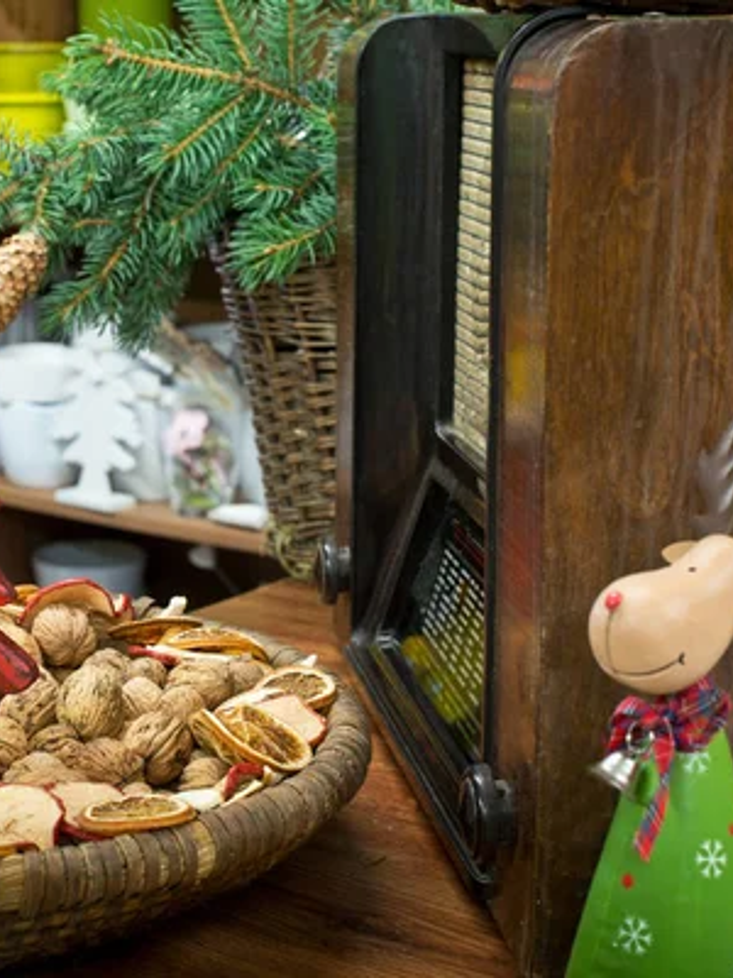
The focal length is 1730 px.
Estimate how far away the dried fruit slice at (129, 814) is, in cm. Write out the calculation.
Endpoints: (76, 826), (197, 810)
Real size ≈ 4.8 cm
Size in the image = √((197 − 76)² + (826 − 810)²) = 122 px
Depth = focal length × real size ÷ size in the image = 1730 × 4.8 ÷ 122 = 68.1 cm
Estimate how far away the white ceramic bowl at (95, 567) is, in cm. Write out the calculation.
Endpoints: (32, 558), (145, 570)
Real size ≈ 13.8 cm
Size in the image = √((145 − 32)² + (570 − 558)²) = 114 px
Depth = focal length × real size ÷ size in the image = 1730 × 13.8 ÷ 114 = 209.4 cm
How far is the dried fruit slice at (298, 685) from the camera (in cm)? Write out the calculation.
Endpoints: (268, 674), (334, 701)
Real size ≈ 3.4 cm
Size in the image = √((334 − 268)² + (701 − 674)²) = 71 px
Depth = focal length × real size ÷ size in the image = 1730 × 3.4 ÷ 71 = 82.8 cm
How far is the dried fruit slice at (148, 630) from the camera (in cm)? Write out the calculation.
Endpoints: (109, 638), (200, 621)
Real size ≈ 5.0 cm
Size in the image = √((200 − 109)² + (638 − 621)²) = 93 px
Depth = focal length × real size ÷ size in the image = 1730 × 5.0 ÷ 93 = 93.0 cm
